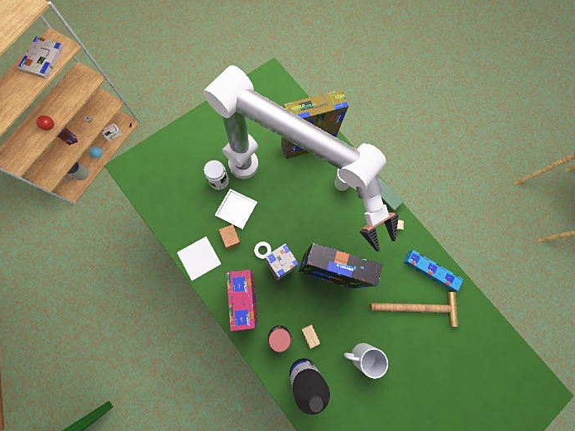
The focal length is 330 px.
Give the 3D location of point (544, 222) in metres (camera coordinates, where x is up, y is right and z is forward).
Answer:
(-0.042, 1.605, 2.034)

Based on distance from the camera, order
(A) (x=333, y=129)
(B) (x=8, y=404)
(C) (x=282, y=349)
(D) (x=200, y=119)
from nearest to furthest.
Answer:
(C) (x=282, y=349), (A) (x=333, y=129), (D) (x=200, y=119), (B) (x=8, y=404)

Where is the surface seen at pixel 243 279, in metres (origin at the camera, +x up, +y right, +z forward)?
(-0.174, -0.120, 0.904)

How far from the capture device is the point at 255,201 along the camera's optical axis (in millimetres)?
1144

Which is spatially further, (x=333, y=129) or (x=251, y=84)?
(x=333, y=129)

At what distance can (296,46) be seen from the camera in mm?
2254

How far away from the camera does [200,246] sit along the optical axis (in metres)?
1.111

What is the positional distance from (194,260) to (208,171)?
296mm

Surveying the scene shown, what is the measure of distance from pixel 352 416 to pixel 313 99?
0.963 m

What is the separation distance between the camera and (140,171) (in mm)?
1166

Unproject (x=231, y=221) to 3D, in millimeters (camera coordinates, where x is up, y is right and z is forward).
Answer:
(-20, -192, 1136)

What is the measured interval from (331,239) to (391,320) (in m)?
0.331

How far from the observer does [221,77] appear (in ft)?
2.402

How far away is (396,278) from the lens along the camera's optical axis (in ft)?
3.667

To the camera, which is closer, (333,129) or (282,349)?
(282,349)

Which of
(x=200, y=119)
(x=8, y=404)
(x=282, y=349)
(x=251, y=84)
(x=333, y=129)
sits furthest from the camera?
(x=8, y=404)

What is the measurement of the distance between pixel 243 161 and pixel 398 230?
58.0cm

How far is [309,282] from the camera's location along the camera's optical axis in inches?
43.36

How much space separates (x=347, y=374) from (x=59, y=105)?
1.725 meters

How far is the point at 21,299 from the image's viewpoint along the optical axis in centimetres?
179.0

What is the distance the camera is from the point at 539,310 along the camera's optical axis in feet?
6.235

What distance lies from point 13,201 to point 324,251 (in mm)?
1973
